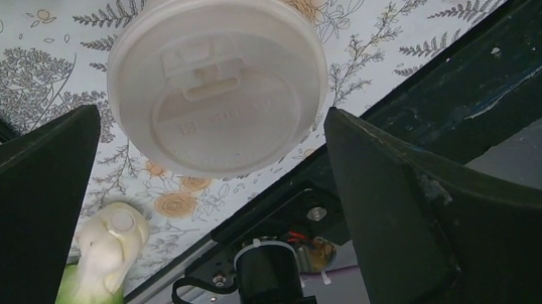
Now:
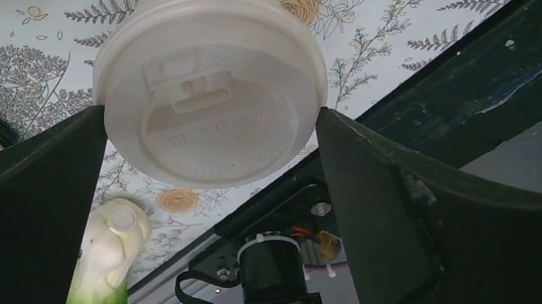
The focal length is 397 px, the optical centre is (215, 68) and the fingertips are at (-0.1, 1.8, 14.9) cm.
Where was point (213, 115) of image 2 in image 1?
[222, 105]
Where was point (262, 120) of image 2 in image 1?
[267, 109]
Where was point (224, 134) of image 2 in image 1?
[230, 122]
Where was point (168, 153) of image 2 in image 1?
[177, 141]
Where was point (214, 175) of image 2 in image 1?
[218, 164]
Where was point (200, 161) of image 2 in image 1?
[208, 151]
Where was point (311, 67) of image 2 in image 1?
[315, 59]
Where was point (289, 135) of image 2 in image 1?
[291, 123]
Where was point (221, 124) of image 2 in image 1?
[228, 112]
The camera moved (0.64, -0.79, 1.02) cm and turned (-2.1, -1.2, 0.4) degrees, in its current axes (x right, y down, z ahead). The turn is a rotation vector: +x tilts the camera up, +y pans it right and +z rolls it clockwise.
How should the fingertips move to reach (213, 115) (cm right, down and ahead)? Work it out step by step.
Match in image 1: (222, 105)
Lens distortion: small
With the camera's turn undone = (222, 105) rotated by (2.1, 1.2, -0.4) degrees = (230, 90)
Parallax in y = 90 − 115 = -25 px
Pixels from centre = 90 − 68 = 22 px
Depth = (focal length × move down − pixels from centre × move ahead) ÷ parallax = (397 × (-0.79) − 22 × 1.02) ÷ (-25) = (-313.63 − 22.44) ÷ (-25) = -336.07 ÷ (-25) = 13.4 cm
Right of the camera = (x − centre x) × depth ÷ focal length = (213 − 215) × 13.4 ÷ 397 = -0.1 cm
Down from the camera = (y − centre y) × depth ÷ focal length = (115 − 68) × 13.4 ÷ 397 = 1.6 cm
From the fingertips = (right, down, depth) − fingertips = (-0.1, 1.6, 13.4) − (-0.1, 1.8, 14.9) = (0.0, -0.2, -1.5) cm
If I closed now, would that point be between the fingertips? maybe
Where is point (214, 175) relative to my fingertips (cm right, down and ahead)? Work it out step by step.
Match in image 1: (218, 164)
Lens distortion: small
With the camera's turn undone = (218, 164) rotated by (2.1, 1.2, -0.4) degrees = (227, 149)
Parallax in y = 149 − 175 = -26 px
Pixels from centre = 149 − 68 = 81 px
Depth = (focal length × move down − pixels from centre × move ahead) ÷ parallax = (397 × (-0.79) − 81 × 1.02) ÷ (-26) = (-313.63 − 82.62) ÷ (-26) = -396.25 ÷ (-26) = 15.2 cm
Right of the camera = (x − centre x) × depth ÷ focal length = (214 − 215) × 15.2 ÷ 397 = 0.0 cm
Down from the camera = (y − centre y) × depth ÷ focal length = (175 − 68) × 15.2 ÷ 397 = 4.1 cm
From the fingertips = (right, down, depth) − fingertips = (0.0, 4.1, 15.2) − (-0.1, 1.8, 14.9) = (0.1, 2.3, 0.3) cm
If I closed now, would that point be between the fingertips? maybe
